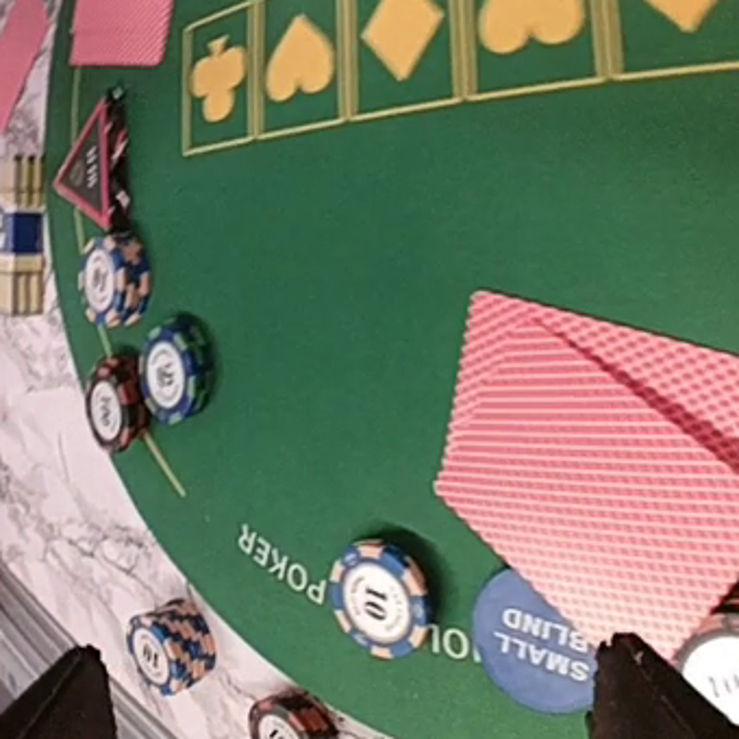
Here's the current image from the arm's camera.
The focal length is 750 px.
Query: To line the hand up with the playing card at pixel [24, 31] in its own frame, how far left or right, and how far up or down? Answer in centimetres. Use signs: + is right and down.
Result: (-19.8, -6.0)
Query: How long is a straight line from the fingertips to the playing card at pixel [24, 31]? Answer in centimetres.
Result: 43.6
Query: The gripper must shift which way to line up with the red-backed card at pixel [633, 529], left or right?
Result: right
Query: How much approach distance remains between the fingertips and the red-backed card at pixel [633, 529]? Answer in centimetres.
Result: 7.3
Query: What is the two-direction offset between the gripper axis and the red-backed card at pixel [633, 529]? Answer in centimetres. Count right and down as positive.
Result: (7.3, 4.2)
